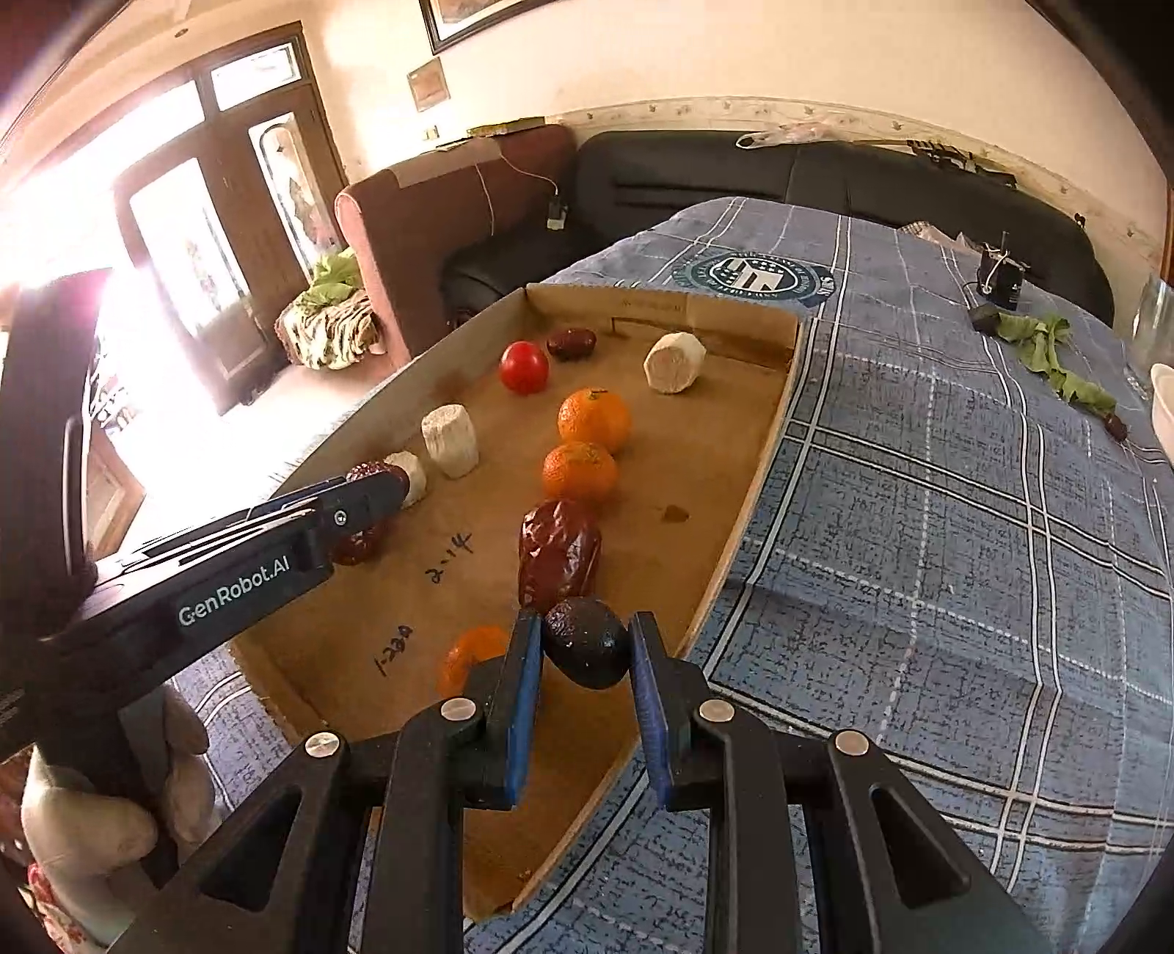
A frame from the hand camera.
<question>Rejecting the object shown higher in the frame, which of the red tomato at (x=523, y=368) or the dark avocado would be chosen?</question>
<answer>the dark avocado</answer>
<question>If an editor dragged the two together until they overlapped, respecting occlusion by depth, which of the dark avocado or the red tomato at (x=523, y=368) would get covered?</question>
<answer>the red tomato</answer>
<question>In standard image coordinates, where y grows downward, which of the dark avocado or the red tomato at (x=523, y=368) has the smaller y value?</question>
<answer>the red tomato</answer>
